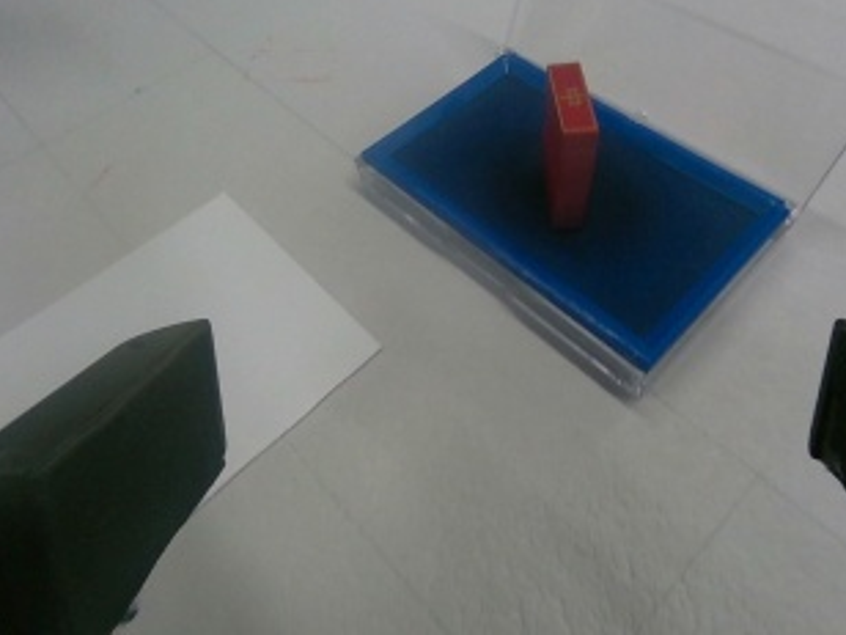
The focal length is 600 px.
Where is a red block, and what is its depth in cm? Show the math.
Position in the image: (572, 127)
Edges: (571, 64), (571, 226)
Size in the image = 226 − 64 = 162 px
Physical size ≈ 5.0 cm
Depth = focal length × physical size ÷ size in the image = 600 × 5.0 ÷ 162 = 18.5 cm
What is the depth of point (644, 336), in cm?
17.9
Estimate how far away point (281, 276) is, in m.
0.22
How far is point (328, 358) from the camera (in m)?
0.20
